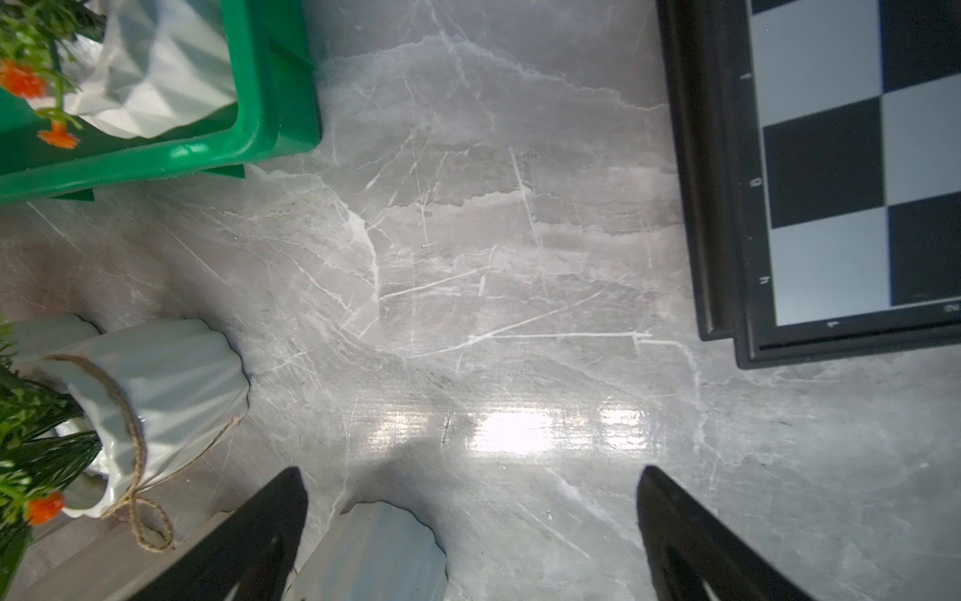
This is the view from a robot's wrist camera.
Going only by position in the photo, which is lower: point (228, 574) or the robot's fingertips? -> Point (228, 574).
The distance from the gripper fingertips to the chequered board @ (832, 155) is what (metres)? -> 0.164 meters.
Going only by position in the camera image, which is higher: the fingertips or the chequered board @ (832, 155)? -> The chequered board @ (832, 155).
